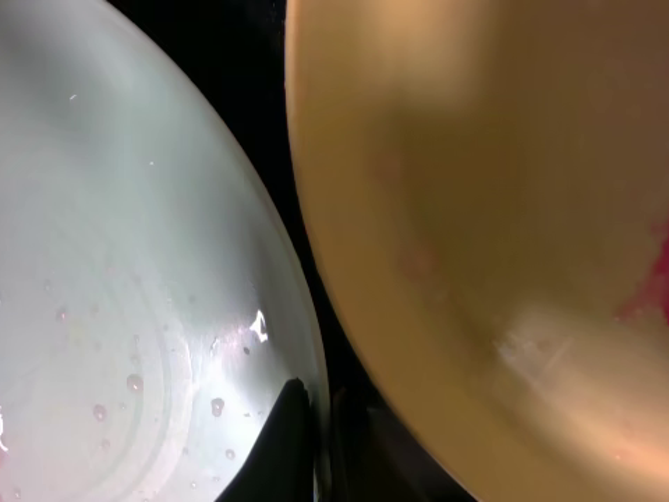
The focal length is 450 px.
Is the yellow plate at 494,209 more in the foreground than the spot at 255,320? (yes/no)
yes
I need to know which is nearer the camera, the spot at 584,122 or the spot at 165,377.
the spot at 584,122
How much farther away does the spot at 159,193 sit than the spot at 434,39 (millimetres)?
27 millimetres
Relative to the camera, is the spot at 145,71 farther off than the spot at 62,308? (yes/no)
no
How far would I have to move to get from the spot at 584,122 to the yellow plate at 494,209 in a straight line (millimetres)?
19 millimetres
